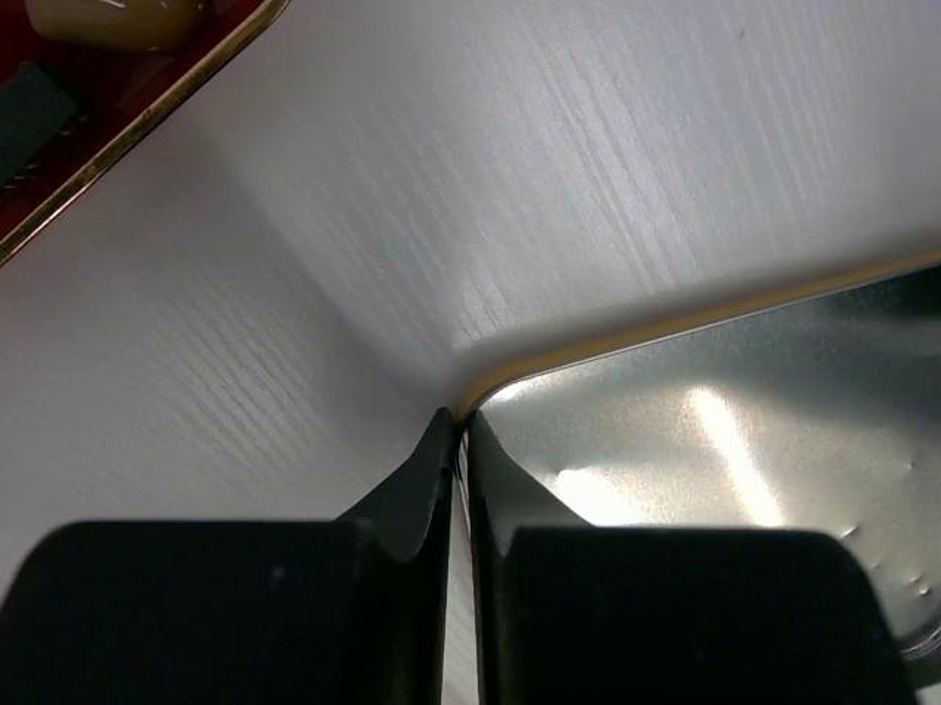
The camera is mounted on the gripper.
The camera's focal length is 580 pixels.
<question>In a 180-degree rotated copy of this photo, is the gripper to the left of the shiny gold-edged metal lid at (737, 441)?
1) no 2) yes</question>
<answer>1)</answer>
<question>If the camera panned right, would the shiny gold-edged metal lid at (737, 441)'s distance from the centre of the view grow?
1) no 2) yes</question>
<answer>1)</answer>
